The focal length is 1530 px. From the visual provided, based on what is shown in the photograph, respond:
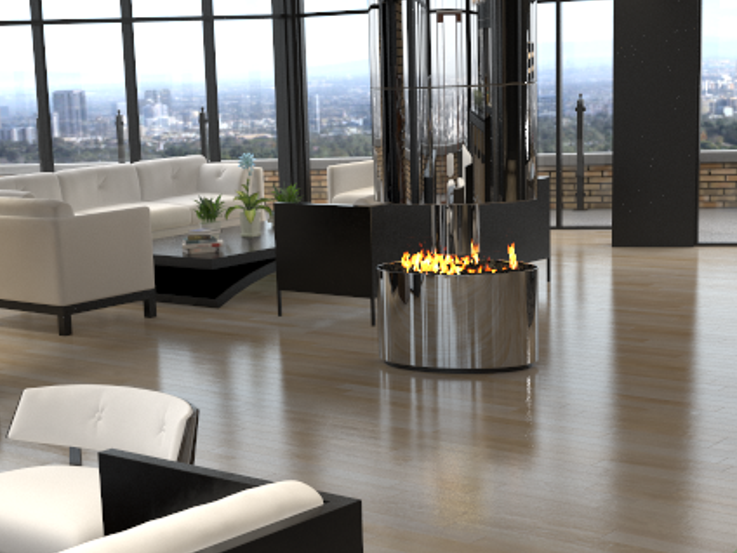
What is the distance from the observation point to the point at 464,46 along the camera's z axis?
25.8 feet

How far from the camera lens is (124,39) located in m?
13.2

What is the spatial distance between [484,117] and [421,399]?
1474 millimetres

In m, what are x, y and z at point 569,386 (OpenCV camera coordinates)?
(1.00, 0.56, 7.76)

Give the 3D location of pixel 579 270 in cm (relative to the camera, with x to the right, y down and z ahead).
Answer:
(157, -3, 1171)

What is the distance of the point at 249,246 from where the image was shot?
436 inches

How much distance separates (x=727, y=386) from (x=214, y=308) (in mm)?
4043

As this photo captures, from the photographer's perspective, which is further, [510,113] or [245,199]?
[245,199]

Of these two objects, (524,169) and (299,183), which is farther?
(299,183)

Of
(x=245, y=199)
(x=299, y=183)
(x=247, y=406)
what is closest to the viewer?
(x=247, y=406)

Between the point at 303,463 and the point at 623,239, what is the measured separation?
695 cm

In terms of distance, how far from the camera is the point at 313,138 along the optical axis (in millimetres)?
14924

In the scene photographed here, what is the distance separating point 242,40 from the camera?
14338 millimetres

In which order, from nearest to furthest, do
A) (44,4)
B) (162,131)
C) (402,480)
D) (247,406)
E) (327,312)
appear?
1. (402,480)
2. (247,406)
3. (327,312)
4. (44,4)
5. (162,131)

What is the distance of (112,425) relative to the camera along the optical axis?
4.85 m

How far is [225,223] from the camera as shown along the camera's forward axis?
12936 mm

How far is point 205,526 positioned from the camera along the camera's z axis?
3010mm

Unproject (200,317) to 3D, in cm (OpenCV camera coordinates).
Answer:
(-112, 27, 1021)

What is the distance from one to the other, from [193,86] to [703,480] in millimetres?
8721

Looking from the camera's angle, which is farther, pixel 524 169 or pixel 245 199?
pixel 245 199

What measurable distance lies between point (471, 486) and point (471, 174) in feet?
7.68

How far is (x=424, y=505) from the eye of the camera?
228 inches

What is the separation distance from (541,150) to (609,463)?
8.22 meters
